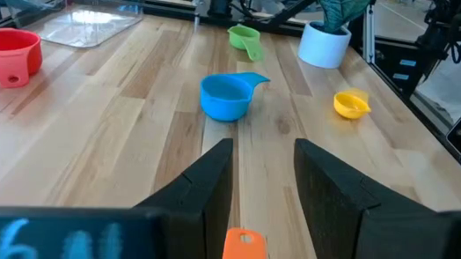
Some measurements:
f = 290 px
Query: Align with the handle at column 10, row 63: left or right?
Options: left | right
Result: left
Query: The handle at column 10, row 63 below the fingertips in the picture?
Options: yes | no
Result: no
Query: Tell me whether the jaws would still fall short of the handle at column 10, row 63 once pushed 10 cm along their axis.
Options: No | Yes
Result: Yes
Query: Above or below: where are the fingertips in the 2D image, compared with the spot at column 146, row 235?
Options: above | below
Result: above
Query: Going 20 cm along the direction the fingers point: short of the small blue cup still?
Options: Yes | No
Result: Yes
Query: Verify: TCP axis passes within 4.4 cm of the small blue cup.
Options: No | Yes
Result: No
